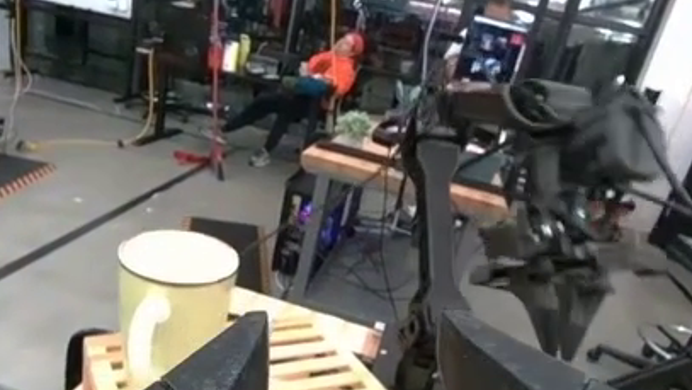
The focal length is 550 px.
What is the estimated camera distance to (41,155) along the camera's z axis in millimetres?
4098

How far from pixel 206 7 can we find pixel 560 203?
16.260 ft

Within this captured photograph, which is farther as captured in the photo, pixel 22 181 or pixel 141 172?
pixel 141 172

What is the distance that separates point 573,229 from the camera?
0.53m

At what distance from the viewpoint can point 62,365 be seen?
192.3 centimetres

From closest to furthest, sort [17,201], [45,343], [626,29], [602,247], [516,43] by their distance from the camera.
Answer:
[602,247], [45,343], [17,201], [516,43], [626,29]

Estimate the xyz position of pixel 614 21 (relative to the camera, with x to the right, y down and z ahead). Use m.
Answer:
(2.309, -1.488, 5.052)

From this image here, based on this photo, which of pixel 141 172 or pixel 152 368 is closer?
pixel 152 368

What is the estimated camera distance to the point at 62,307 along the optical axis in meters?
2.28

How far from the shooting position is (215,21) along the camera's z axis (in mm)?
4873

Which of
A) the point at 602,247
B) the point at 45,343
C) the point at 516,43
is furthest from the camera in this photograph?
the point at 516,43

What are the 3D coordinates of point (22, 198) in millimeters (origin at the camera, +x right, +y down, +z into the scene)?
(-2036, 18, 3313)

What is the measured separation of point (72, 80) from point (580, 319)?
6.20 metres

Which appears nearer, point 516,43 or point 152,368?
point 152,368

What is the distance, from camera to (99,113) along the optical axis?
5521 millimetres

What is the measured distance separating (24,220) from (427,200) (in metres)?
2.96

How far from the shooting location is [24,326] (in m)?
2.10

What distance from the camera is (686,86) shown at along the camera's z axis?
15.860 feet

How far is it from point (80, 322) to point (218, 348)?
2.44 m

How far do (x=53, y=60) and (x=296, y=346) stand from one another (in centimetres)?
608.7

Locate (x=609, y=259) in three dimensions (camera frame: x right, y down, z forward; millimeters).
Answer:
(231, 58, 498)

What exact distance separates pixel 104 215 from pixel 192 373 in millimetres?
3564

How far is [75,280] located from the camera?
2522mm
